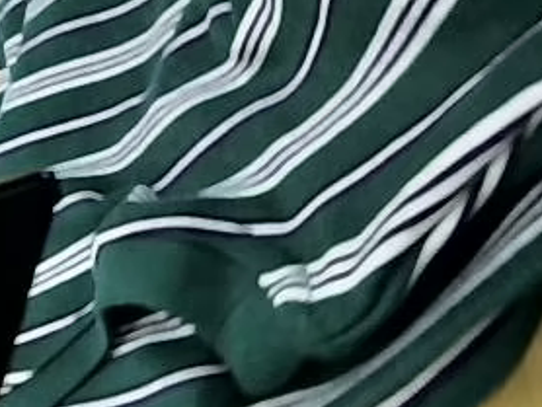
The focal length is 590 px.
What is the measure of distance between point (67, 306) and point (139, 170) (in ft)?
0.152

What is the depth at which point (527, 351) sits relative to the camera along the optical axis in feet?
0.325

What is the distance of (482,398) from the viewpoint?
0.335 ft

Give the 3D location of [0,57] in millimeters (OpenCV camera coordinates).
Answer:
(-121, -66, 261)

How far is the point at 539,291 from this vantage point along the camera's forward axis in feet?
0.323

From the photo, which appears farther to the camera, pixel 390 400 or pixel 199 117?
pixel 199 117

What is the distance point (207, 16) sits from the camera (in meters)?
0.170

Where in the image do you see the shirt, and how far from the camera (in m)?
(412, 34), 0.111 m

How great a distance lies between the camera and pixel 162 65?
0.184m

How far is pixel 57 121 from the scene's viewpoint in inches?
8.44

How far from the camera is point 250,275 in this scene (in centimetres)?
12.8

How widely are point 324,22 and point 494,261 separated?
6.4cm

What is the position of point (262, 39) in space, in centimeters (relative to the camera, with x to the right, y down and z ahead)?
(-0.2, -4.1, 14.6)

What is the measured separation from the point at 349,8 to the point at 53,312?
12.7cm

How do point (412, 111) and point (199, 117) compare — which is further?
point (199, 117)

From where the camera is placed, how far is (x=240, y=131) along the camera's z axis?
0.483ft

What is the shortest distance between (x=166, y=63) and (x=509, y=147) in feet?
0.391
